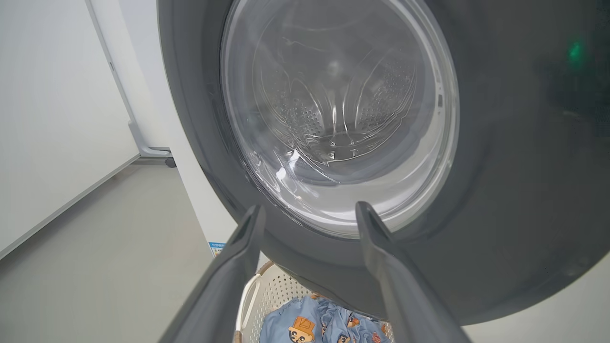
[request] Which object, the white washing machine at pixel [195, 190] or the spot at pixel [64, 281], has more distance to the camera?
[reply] the spot at pixel [64, 281]
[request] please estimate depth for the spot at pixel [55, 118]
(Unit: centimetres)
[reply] 77.7 centimetres
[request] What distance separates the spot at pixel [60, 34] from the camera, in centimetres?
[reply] 76.5 centimetres
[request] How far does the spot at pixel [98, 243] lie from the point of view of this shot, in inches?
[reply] 29.4 inches
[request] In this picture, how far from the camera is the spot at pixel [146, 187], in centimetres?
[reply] 101.6 centimetres
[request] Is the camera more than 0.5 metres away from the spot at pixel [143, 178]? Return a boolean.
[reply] true
